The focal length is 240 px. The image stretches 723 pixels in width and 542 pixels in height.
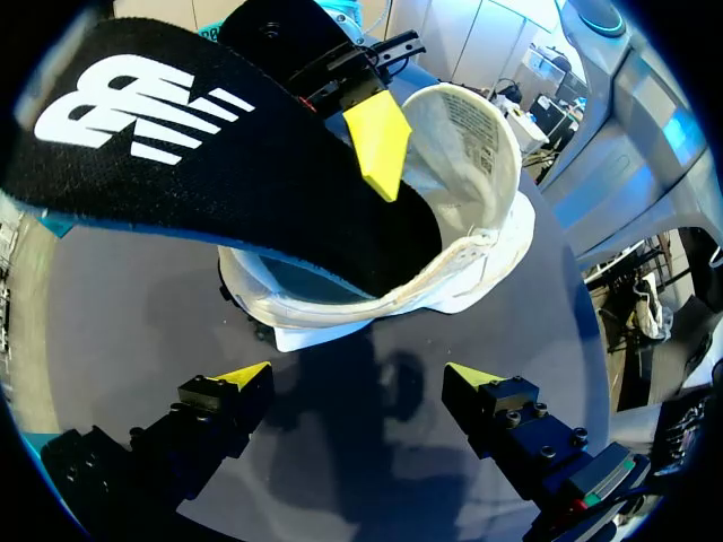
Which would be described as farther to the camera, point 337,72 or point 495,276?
point 495,276

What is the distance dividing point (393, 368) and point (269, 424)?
11.7 centimetres

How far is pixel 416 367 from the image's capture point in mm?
191

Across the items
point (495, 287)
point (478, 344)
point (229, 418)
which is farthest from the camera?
point (495, 287)

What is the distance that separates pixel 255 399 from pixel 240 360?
11.2 centimetres

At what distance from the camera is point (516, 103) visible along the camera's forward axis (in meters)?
1.507

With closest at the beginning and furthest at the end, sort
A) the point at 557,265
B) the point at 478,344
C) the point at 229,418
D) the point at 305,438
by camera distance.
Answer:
the point at 229,418, the point at 305,438, the point at 478,344, the point at 557,265

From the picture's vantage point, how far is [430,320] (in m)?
0.207

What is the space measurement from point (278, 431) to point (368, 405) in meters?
0.081

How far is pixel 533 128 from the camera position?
1.405 metres

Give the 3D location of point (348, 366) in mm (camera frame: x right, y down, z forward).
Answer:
(-9, 74, 187)

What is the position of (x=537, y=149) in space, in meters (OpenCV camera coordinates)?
(1.641, -1.176, 1.517)

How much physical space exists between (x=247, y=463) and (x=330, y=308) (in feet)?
0.563

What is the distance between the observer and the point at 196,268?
202mm

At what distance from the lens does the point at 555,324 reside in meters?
0.217

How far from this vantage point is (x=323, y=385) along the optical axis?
0.180 m

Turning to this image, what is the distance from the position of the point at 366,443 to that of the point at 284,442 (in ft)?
0.228

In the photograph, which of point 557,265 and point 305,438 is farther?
point 557,265

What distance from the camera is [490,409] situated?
0.203ft

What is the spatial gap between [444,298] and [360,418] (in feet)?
0.399

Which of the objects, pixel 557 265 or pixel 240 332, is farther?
pixel 557 265

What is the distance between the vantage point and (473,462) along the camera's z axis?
0.160 metres

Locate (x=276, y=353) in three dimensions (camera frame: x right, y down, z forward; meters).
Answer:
(-0.070, 0.065, 0.184)
